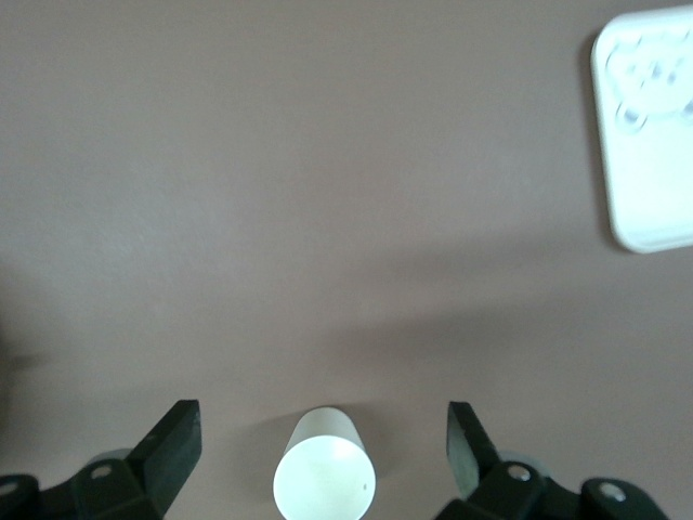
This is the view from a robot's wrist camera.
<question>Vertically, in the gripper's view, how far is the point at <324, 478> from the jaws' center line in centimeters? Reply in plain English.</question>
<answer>To bring the jaws onto the point at <324, 478> vertically in the wrist view, the gripper should travel 12 cm down.</answer>
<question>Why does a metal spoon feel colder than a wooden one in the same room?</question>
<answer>Metal conducts heat away from your hand faster than wood does.</answer>
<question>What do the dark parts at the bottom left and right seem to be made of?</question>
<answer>Black plastic or metal</answer>
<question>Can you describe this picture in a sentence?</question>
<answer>A white cylindrical object sits between two black gripper fingers on a plain greyish surface, with a pale rounded item bearing a raised cartoon animal design at the upper right.</answer>
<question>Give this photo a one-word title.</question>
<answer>Reaching</answer>
